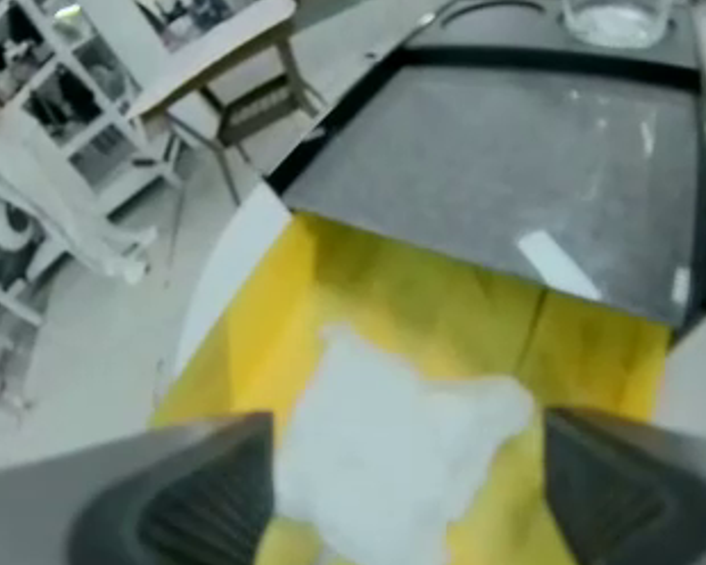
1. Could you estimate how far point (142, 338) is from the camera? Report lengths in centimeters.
146.0 cm
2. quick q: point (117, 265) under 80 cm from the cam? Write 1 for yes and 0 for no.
0
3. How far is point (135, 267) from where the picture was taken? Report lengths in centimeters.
168.0 cm
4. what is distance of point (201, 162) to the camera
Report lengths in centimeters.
212.5 cm
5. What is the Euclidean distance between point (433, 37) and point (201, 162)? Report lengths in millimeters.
2267 mm
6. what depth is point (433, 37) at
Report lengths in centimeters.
20.7 cm
